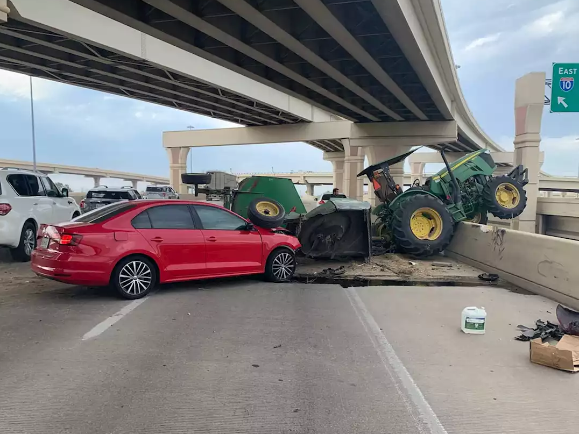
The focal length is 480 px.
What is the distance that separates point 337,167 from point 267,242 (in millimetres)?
56103

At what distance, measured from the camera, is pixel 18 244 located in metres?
9.91

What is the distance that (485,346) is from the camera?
17.9 feet

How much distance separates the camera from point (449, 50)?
18513 millimetres

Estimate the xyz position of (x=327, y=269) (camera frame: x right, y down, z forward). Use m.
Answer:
(0.81, 1.12, 10.17)

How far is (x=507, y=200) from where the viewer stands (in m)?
14.3

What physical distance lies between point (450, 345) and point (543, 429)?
1.89 m

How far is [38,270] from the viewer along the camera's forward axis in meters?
6.97

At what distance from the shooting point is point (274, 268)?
880 centimetres

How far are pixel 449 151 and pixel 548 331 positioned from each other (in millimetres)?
58126

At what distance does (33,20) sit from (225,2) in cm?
818

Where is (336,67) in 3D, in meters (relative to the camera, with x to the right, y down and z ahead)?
(1.75, -5.65, 18.38)

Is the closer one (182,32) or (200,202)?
(200,202)

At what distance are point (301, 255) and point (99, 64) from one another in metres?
16.3

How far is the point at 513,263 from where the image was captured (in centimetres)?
916

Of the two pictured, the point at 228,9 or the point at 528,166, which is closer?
the point at 228,9

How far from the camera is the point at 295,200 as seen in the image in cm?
1396

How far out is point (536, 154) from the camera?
78.9ft

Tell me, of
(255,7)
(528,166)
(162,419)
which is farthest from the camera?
(528,166)

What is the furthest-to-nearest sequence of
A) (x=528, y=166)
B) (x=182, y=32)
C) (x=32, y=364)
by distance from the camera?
(x=528, y=166) → (x=182, y=32) → (x=32, y=364)

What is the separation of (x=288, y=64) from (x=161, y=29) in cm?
574

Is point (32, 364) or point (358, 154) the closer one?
point (32, 364)

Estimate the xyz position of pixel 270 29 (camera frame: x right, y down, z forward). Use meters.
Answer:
(-0.52, -5.16, 13.36)
